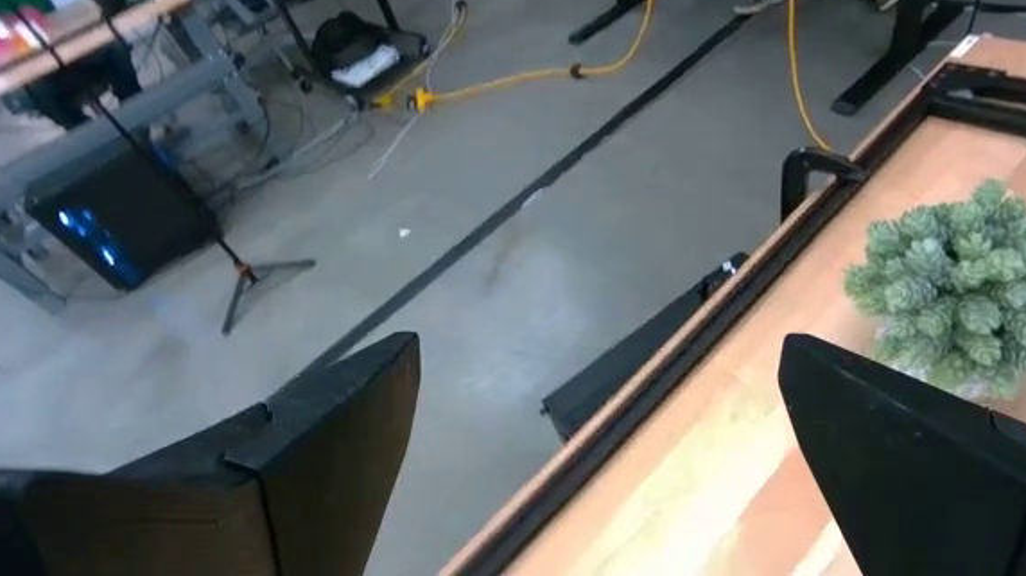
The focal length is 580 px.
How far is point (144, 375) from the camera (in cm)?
195.9
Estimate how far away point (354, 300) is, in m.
1.972
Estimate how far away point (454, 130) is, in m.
2.579
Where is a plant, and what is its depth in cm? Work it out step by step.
Location: (974, 282)
Edge pixels: (948, 203), (1017, 388)
Apparent size = √((1017 - 948)² + (388 - 203)²) = 197 px
True size ≈ 12.8 cm
Distance from the camera = focal length · true size / apparent size = 580 · 12.8 / 197 = 37.7 cm
